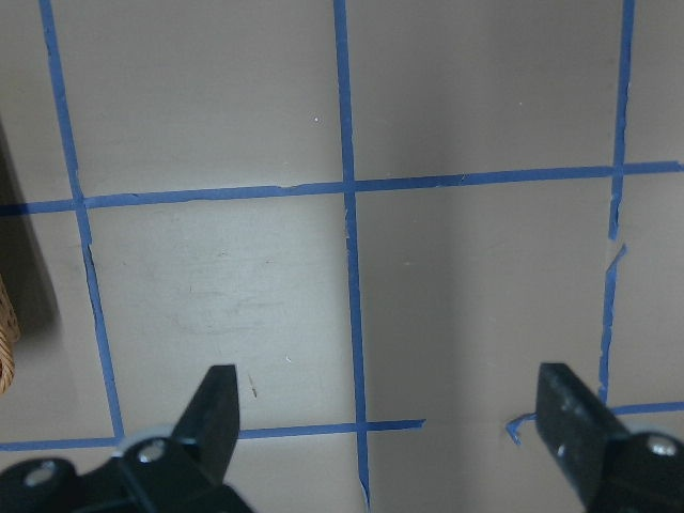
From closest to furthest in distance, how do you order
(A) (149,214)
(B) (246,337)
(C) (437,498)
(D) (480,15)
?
(D) (480,15)
(A) (149,214)
(B) (246,337)
(C) (437,498)

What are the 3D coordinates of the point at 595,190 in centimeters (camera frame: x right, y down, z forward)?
(21.9, -5.7, 44.7)

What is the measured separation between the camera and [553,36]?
16.40 inches

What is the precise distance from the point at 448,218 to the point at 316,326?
0.158m

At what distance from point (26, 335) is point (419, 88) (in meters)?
0.426

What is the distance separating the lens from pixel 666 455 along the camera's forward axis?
9.5cm

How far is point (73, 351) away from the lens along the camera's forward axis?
47.4 centimetres

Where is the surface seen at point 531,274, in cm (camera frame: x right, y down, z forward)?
(16.8, 1.8, 46.4)

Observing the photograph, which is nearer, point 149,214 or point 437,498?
point 149,214

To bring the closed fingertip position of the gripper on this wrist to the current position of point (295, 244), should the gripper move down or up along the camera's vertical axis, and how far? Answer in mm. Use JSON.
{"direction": "up", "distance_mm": 48}

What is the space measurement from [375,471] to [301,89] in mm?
377

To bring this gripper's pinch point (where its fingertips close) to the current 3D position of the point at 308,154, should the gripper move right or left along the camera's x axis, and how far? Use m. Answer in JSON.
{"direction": "left", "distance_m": 0.048}

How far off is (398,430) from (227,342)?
0.623 feet

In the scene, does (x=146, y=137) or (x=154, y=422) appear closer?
(x=146, y=137)

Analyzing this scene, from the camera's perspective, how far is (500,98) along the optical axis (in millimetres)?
427

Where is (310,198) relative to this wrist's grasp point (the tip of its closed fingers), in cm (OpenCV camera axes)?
(-4.7, -8.9, 28.5)

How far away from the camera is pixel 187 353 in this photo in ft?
1.562

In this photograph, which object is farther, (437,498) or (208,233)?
(437,498)

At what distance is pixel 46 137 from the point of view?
0.428 meters

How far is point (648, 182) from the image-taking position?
44.6cm

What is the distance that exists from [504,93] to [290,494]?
439 mm

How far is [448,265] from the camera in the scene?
0.460 metres

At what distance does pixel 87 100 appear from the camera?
1.384 ft

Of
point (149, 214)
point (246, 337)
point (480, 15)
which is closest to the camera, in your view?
point (480, 15)

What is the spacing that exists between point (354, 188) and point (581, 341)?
0.865 feet

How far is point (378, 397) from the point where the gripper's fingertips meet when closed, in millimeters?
346

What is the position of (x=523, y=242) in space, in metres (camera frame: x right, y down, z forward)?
(0.157, -0.012, 0.456)
